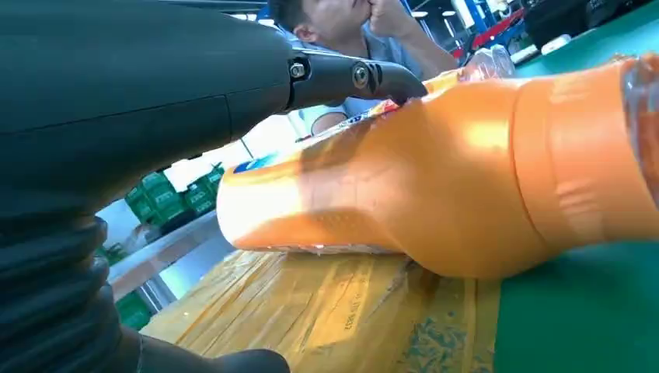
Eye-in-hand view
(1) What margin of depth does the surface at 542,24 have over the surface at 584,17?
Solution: The gap is 10.5 centimeters.
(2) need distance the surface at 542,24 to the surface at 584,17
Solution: approx 11.3 centimeters
